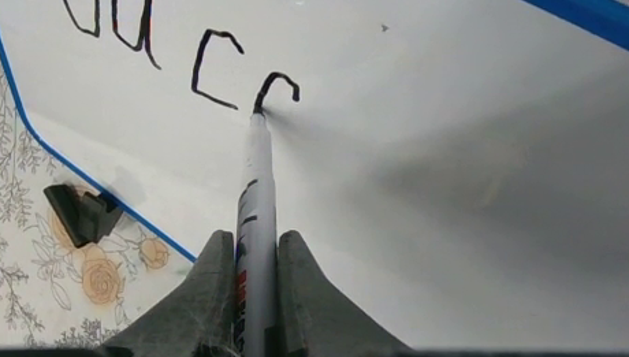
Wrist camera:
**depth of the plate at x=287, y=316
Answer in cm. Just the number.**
can't see any plate

**For this image, is the camera closer to the point at x=250, y=281 or not, when compared with the whiteboard at x=524, y=151?**
yep

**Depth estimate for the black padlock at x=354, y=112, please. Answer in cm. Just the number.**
no black padlock in view

**Do you have the marker in sight?**
yep

